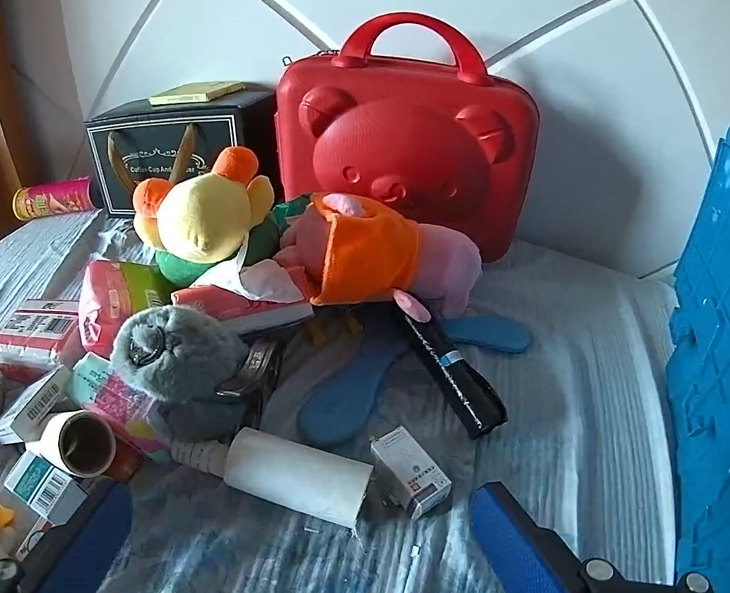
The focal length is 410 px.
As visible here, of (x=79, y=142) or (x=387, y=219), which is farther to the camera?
(x=79, y=142)

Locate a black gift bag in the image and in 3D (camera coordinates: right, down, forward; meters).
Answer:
(173, 147), at (-0.247, -0.211, 0.488)

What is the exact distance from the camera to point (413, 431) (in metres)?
0.326

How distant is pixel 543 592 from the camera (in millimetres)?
64

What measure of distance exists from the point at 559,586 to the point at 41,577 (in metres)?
0.104

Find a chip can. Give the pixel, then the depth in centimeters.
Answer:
(53, 201), 57.5 centimeters

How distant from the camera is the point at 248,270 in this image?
13.28 inches

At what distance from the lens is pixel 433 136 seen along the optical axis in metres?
0.395

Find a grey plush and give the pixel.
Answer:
(179, 354)

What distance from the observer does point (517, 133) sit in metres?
0.383

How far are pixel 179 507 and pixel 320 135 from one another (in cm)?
38.3

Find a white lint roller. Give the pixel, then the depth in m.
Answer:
(300, 478), 0.248 m

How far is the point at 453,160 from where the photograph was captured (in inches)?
15.98

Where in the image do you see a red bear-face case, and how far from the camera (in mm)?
(407,141), 400 mm

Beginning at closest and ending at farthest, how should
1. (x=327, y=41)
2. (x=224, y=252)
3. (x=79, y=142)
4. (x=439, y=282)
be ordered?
(x=224, y=252) < (x=439, y=282) < (x=327, y=41) < (x=79, y=142)

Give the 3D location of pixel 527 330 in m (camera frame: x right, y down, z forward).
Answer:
(0.179, 0.032, 0.426)

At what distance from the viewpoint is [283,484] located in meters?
0.248

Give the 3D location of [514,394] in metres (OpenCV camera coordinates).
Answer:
(0.143, 0.087, 0.363)

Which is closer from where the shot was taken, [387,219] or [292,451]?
[292,451]

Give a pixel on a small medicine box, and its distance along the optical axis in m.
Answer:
(410, 471), 0.267 m

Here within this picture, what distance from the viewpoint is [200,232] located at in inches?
10.86

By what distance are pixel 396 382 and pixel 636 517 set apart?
262mm

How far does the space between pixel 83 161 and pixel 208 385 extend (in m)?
0.706
